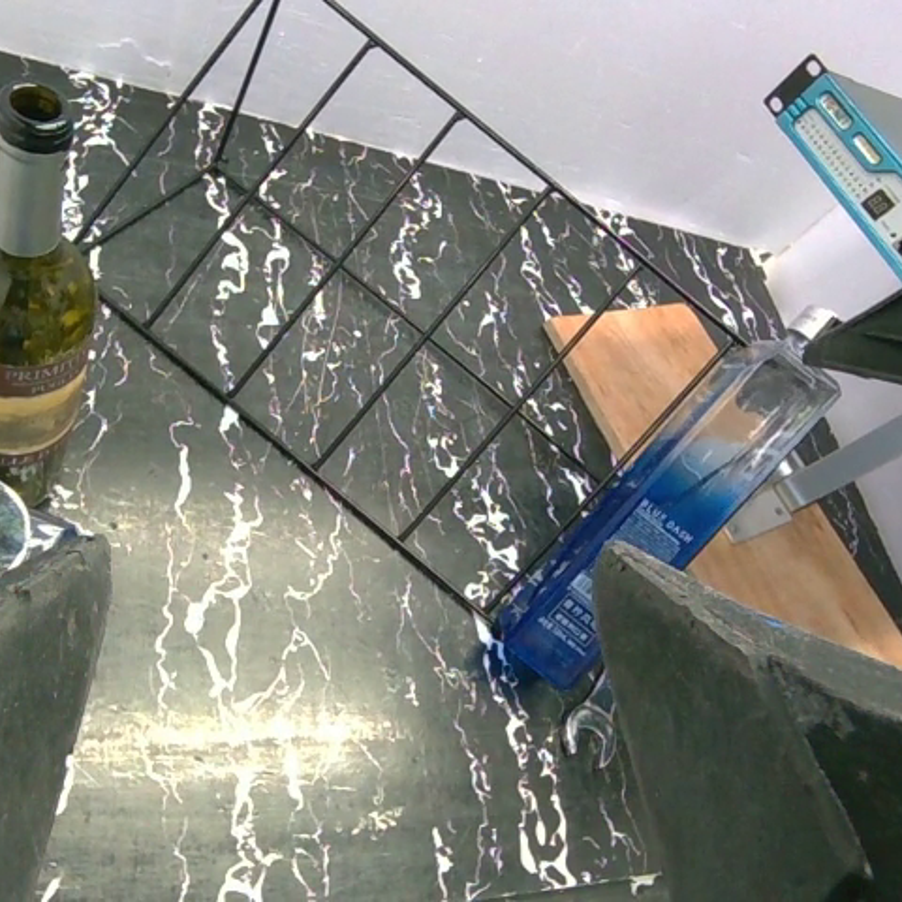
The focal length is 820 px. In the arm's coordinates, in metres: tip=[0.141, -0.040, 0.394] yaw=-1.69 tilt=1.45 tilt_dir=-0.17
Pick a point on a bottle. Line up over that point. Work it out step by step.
Bottle: at (14, 280)
Spot straight below the gripper: (79, 827)
Error right in the picture ≈ -0.089 m
Error up in the picture ≈ 0.193 m
Picture right, in the arm's axes = (cos(yaw), sin(yaw)) = (cos(-1.69), sin(-1.69)) = (-0.119, -0.993)
Picture up, in the arm's axes = (-sin(yaw), cos(yaw)) = (0.993, -0.119)
Move = error right * picture right + error up * picture up = -0.089 * (-0.119, -0.993) + 0.193 * (0.993, -0.119) = (0.202, 0.065) m
New position = tip + move = (0.141, -0.040) + (0.202, 0.065) = (0.343, 0.025) m
Length of the move = sqrt(0.202^2 + 0.065^2) = 0.212 m
Lined up to begin with (within 0.02 m)? 0.212 >= 0.02, so no
